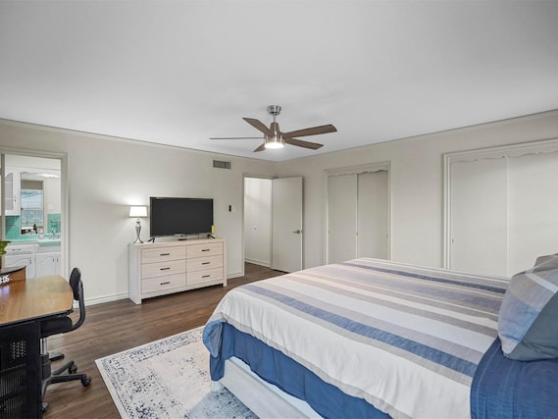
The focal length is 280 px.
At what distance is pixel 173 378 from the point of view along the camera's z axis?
229 centimetres

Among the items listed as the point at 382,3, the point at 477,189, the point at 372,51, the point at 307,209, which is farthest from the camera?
the point at 307,209

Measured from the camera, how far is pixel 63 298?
1985 mm

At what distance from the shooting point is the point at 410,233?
14.3 feet

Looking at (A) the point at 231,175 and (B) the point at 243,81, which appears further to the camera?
(A) the point at 231,175

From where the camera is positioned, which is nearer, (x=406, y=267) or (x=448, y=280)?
(x=448, y=280)

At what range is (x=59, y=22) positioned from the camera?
1.63 meters

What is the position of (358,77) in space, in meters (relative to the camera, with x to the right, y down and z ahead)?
(0.65, -1.09, 2.33)

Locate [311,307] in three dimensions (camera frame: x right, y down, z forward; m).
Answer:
(0.20, 0.60, 1.75)

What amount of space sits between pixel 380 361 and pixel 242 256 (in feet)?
15.8

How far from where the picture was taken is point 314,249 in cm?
570

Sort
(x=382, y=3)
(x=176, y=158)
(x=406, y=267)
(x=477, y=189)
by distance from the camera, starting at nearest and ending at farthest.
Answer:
1. (x=382, y=3)
2. (x=406, y=267)
3. (x=477, y=189)
4. (x=176, y=158)

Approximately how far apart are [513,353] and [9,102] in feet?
14.4

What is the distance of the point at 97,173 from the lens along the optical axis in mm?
4074

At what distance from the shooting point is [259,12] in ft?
5.14

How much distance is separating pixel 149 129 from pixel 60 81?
4.62 ft

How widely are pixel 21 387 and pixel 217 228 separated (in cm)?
382

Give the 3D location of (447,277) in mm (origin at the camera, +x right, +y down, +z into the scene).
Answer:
(1454, 584, 2464)

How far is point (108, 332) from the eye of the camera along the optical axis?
3137mm

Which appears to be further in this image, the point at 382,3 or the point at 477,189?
the point at 477,189

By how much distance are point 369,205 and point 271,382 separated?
151 inches

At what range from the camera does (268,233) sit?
694 cm

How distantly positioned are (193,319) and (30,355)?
190cm
